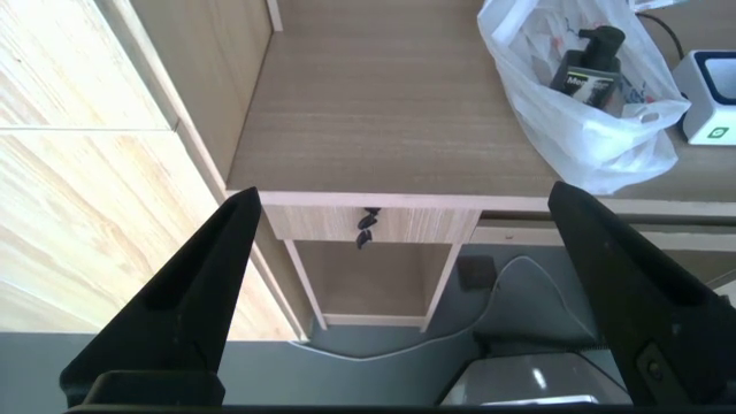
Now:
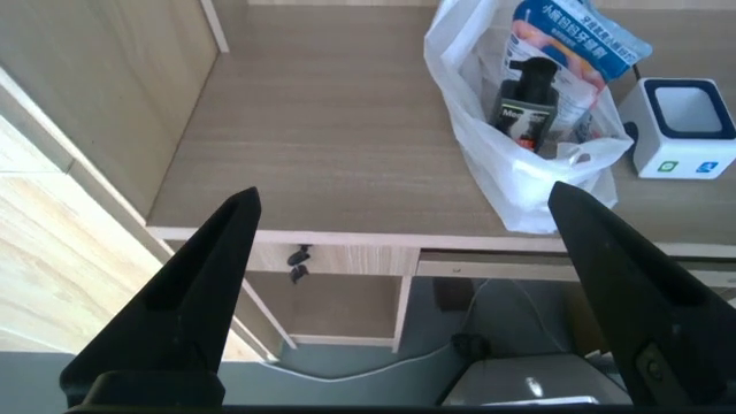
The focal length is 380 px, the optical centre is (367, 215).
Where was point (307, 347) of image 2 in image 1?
[337, 328]
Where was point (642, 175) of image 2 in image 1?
[692, 142]
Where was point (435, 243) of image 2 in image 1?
[499, 204]
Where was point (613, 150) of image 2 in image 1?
[676, 109]
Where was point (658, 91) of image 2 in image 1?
[708, 62]
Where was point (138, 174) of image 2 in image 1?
[221, 139]
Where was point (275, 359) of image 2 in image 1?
[306, 339]
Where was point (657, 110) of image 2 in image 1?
[708, 79]
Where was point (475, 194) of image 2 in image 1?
[535, 160]
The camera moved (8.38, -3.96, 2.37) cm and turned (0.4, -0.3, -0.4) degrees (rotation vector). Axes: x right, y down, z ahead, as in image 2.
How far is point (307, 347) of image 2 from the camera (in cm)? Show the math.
Match in image 1: (337, 328)
Lens distortion: small
With the camera's turn undone = (337, 328) rotated by (-0.4, 0.3, 0.4) degrees = (338, 331)
Parallax in x = 338 - 307 = 31 px
Pixels from centre = 338 - 367 = -29 px
Depth = (focal length × move right - pixels from centre × move ahead) / parallax = (380 × 8.38 - (-29) × 2.37) / 31 = (3184.4 - (-68.73)) / 31 = 3253.13 / 31 = 104.9 cm
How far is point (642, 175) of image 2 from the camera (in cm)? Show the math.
Match in image 1: (692, 142)
Lens distortion: small
With the camera's turn undone = (692, 142) rotated by (-0.4, 0.3, 0.4) degrees = (696, 147)
Parallax in x = 696 - 642 = 54 px
Pixels from centre = 696 - 367 = 329 px
Depth = (focal length × move right - pixels from centre × move ahead) / parallax = (380 × 8.38 - 329 × 2.37) / 54 = (3184.4 - 779.73) / 54 = 2404.67 / 54 = 44.5 cm
